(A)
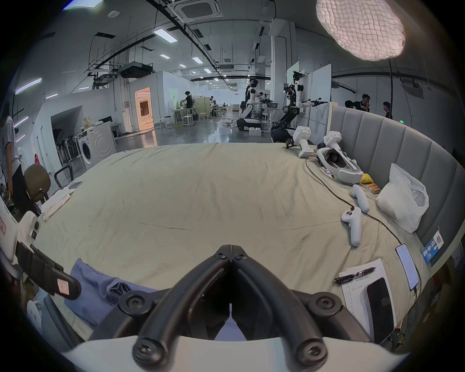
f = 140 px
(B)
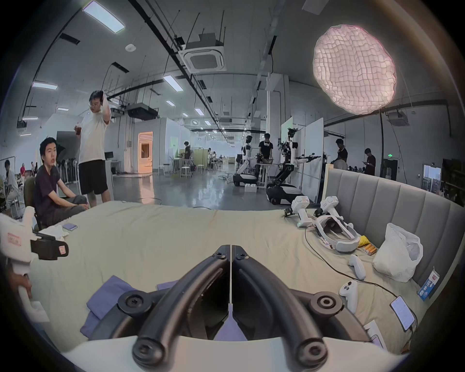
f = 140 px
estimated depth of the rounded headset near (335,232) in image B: 61.0 centimeters
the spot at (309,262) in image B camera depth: 43.7 centimeters
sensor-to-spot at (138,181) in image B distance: 447.0 centimeters
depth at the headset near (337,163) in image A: 62.1 centimeters
